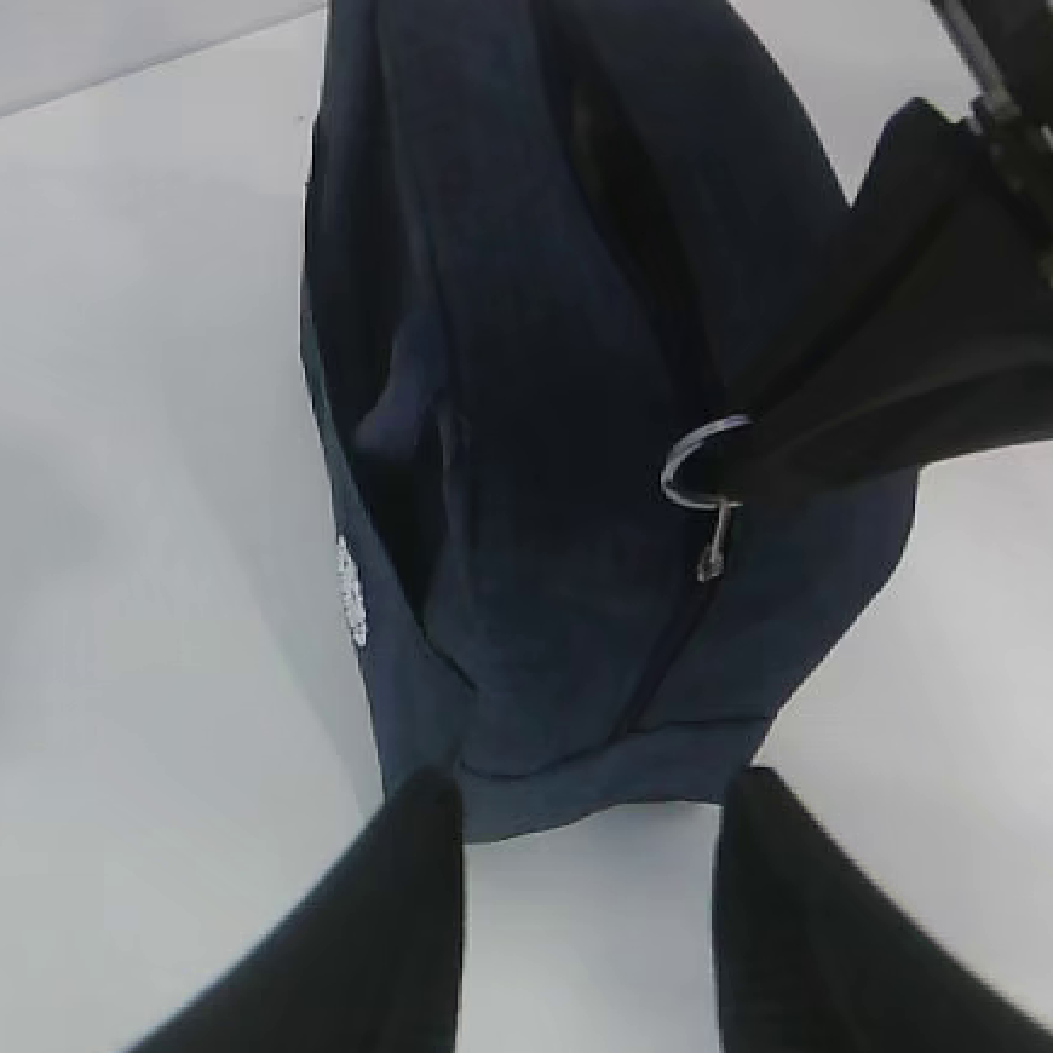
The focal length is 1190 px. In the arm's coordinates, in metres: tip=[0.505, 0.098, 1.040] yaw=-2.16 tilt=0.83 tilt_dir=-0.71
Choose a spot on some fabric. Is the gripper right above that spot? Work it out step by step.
Fabric: at (577, 206)
Where the gripper would land: (457, 1036)
Offset right in the image: about 0.009 m
Offset up in the image: about 0.167 m
Image right, in the arm's axes = (cos(yaw), sin(yaw)) = (cos(-2.16), sin(-2.16)) = (-0.556, -0.831)
Image up, in the arm's axes = (-sin(yaw), cos(yaw)) = (0.831, -0.556)
Move = offset right * image right + offset up * image up = 0.009 * (-0.556, -0.831) + 0.167 * (0.831, -0.556) = (0.134, -0.100) m
Target = tip + move = (0.505, 0.098) + (0.134, -0.100) = (0.639, -0.002) m
Length of the move = sqrt(0.134^2 + (-0.100)^2) = 0.167 m
Lined up (within 0.02 m)? 0.167 >= 0.02, so no
